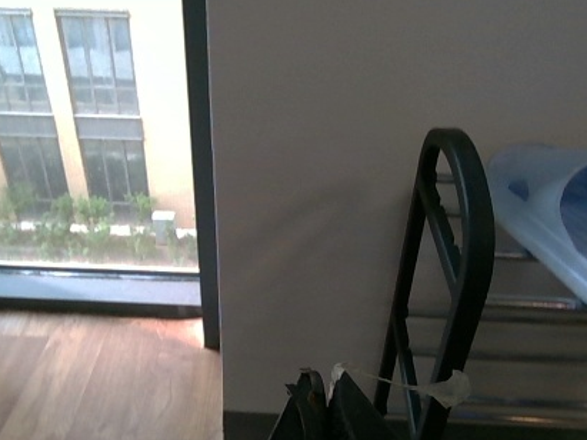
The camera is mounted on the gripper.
Relative to the camera, the spot at pixel (433,207) sits at a depth of 45.5 cm.
Looking through the camera, the spot at pixel (250,59) is about 50.0 cm away.
From the lens, the spot at pixel (546,242) is about 38.5 cm away.
The scene depth at the spot at pixel (66,433) is 82.0 cm.
The distance from the camera to the spot at pixel (192,350) exceeds that to the spot at pixel (554,237) by 59.8 cm.
The distance between the lens and the spot at pixel (12,320) is 102.6 cm.
